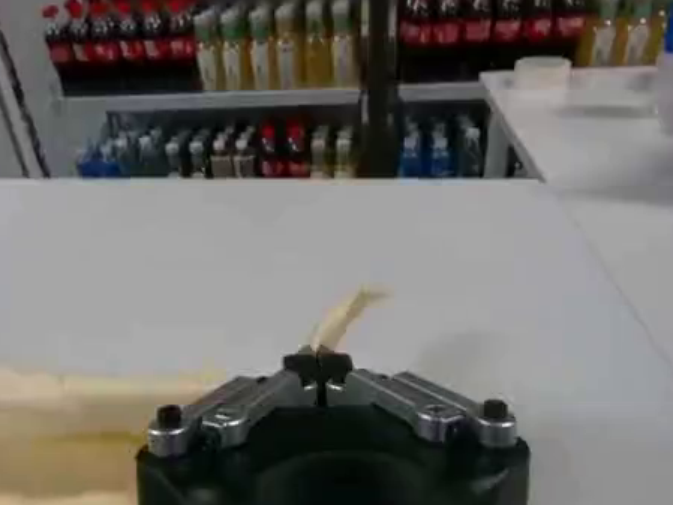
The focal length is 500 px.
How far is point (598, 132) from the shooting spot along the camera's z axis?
75.0 centimetres

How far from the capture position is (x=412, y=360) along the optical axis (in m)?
0.353

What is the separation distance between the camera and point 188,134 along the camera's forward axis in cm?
150.4

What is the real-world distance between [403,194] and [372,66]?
27.69 inches

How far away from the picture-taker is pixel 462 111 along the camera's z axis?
4.746 ft

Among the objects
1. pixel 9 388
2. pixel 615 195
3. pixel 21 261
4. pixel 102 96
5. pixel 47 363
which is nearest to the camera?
pixel 9 388

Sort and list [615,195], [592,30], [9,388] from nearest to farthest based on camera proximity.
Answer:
[9,388]
[615,195]
[592,30]

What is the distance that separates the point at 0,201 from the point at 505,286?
60.7cm

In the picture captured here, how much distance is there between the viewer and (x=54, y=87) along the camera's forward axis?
1.383m

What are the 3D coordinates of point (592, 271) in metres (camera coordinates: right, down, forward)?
(0.221, 0.017, 0.442)

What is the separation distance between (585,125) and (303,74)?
75.0cm

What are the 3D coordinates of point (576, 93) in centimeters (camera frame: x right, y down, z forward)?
(43.3, -28.7, 92.7)

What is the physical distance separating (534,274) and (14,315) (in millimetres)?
450

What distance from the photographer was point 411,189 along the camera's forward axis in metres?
0.591

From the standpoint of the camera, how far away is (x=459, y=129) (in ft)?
4.538

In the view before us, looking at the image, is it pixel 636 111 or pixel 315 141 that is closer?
pixel 636 111

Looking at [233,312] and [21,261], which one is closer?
[233,312]

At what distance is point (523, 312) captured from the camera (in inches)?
15.64

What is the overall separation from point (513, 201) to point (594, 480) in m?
0.340

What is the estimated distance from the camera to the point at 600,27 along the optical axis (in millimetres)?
1189

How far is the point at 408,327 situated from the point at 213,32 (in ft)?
3.789

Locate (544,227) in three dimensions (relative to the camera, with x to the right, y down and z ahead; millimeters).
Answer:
(207, -25, 510)

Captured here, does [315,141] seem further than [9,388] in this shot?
Yes
